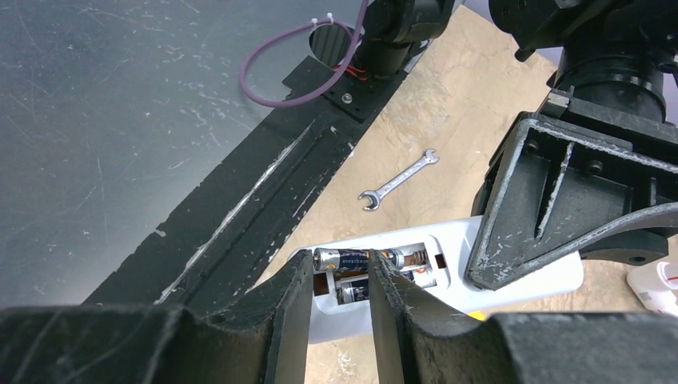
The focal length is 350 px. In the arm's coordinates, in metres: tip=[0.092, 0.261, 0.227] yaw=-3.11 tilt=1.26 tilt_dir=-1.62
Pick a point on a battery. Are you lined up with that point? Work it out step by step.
Battery: at (342, 260)
Spot straight below the gripper: (338, 261)
Offset right in the image: about 0.002 m
Offset up in the image: about 0.000 m
Image right, in the arm's axes = (cos(yaw), sin(yaw)) = (cos(-3.11), sin(-3.11)) = (-1.000, -0.032)
Image up, in the arm's axes = (-sin(yaw), cos(yaw)) = (0.032, -1.000)
Move = offset right * image right + offset up * image up = 0.002 * (-1.000, -0.032) + 0.000 * (0.032, -1.000) = (-0.002, 0.000) m
Target = tip + move = (0.092, 0.261) + (-0.002, 0.000) = (0.090, 0.261) m
Length of the move = sqrt((-0.002)^2 + 0.000^2) = 0.002 m
Lined up (within 0.02 m)? 0.002 < 0.02, so yes
